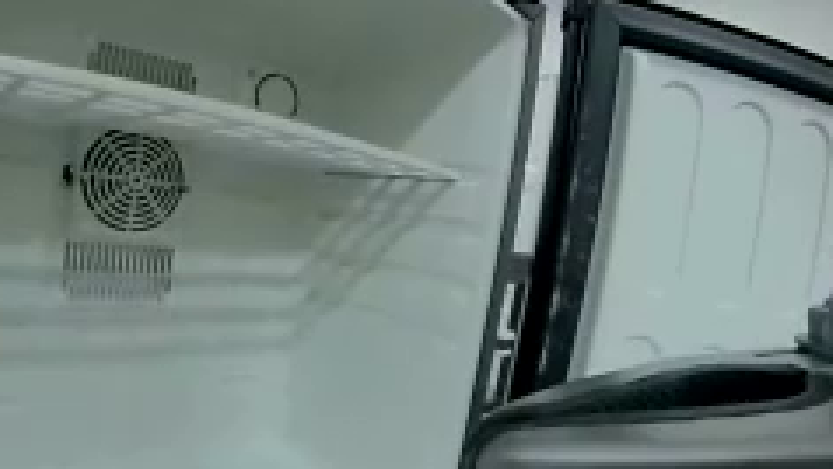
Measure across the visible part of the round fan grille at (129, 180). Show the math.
Actual size ~ 7.7 cm
Opposite edges: (82, 180), (187, 180)
Size in pixels = 187 - 82 = 105 px
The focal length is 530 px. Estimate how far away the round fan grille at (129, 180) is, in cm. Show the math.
Distance = focal length * actual size / size in pixels = 530 * 7.7 / 105 = 38.9 cm
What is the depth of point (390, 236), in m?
0.414
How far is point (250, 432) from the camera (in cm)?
48.0
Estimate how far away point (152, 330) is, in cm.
40.1
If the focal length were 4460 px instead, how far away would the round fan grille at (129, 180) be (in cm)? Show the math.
Distance = focal length * actual size / size in pixels = 4460 * 7.7 / 105 = 327.1 cm
